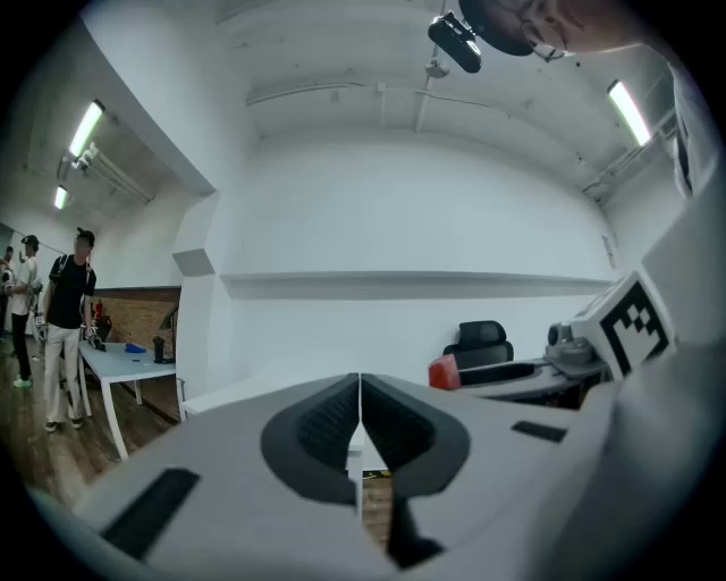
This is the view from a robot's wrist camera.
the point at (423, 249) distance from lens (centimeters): 106.9
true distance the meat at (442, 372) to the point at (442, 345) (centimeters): 112.1
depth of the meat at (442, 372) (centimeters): 12.9
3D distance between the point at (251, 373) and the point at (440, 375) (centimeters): 137.5
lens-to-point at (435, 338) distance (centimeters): 110.0
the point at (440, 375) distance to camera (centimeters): 12.9
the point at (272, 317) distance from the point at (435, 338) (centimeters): 114.8
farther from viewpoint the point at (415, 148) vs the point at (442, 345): point at (415, 148)
